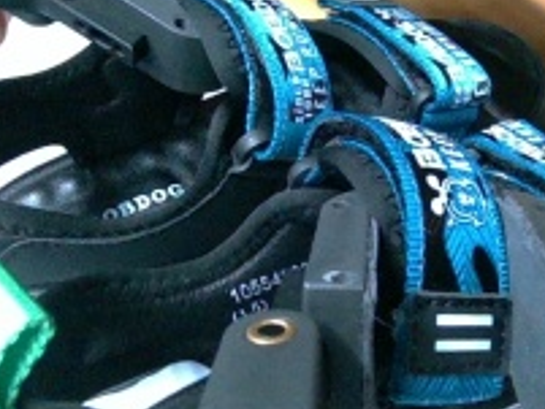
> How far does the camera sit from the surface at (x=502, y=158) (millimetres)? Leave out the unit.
117
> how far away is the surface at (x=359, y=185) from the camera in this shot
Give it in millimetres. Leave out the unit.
92
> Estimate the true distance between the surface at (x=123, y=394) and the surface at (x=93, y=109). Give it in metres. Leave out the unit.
0.11
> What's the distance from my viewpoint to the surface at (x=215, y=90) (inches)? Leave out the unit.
6
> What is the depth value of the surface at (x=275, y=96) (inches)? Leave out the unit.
5
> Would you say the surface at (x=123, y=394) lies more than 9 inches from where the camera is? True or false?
false
